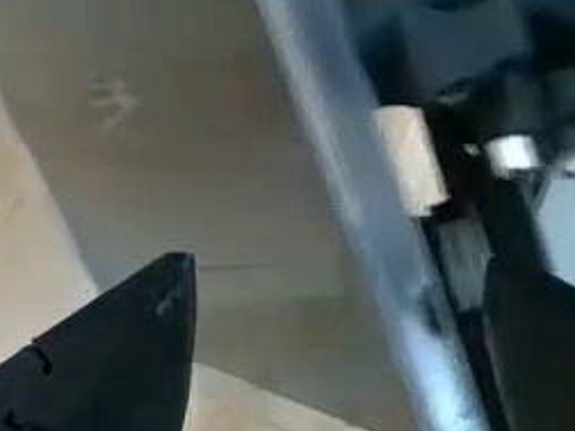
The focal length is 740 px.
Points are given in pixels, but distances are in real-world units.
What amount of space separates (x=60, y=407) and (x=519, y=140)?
8.6 centimetres

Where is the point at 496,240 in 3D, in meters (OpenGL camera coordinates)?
(0.038, -0.004, -0.136)

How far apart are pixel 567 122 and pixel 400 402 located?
0.055 metres

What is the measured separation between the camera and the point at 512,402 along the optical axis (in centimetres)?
9.9

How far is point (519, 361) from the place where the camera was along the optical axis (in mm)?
96

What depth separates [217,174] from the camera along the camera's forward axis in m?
0.141

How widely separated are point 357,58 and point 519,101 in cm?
2.8

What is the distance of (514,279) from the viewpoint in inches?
3.89

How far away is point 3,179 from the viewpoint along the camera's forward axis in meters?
0.223

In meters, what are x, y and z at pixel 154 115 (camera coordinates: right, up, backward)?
(-0.027, 0.020, -0.149)

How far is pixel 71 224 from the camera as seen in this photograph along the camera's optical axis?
9.03 inches

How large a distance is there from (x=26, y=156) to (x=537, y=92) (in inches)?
6.38

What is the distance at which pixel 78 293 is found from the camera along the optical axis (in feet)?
0.792

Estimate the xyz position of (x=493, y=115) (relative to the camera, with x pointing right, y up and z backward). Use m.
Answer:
(0.034, 0.016, -0.120)

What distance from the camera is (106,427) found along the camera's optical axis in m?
0.069

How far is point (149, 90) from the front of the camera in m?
0.146

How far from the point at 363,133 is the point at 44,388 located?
63 mm
